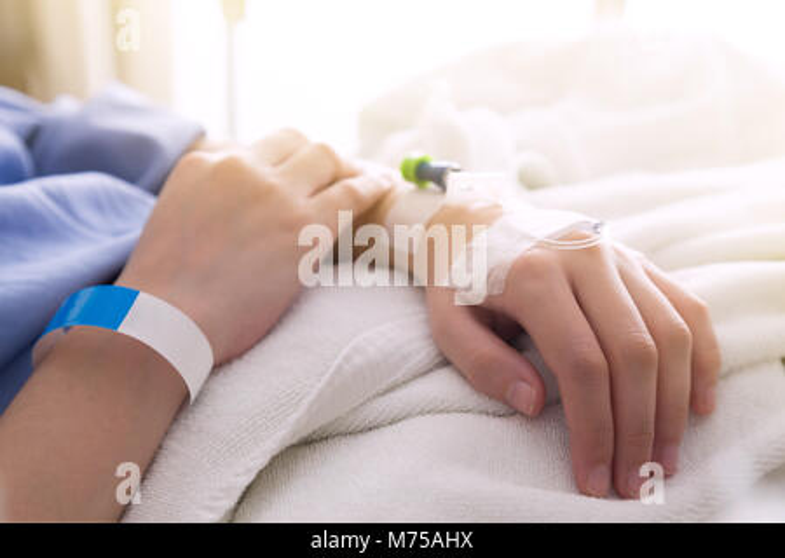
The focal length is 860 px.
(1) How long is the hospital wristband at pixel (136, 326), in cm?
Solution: A ruler laid along the hospital wristband at pixel (136, 326) would read about 6.3 centimeters.
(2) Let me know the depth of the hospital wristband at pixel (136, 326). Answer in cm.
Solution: Measured from the camera, the hospital wristband at pixel (136, 326) is 33.8 centimeters away.
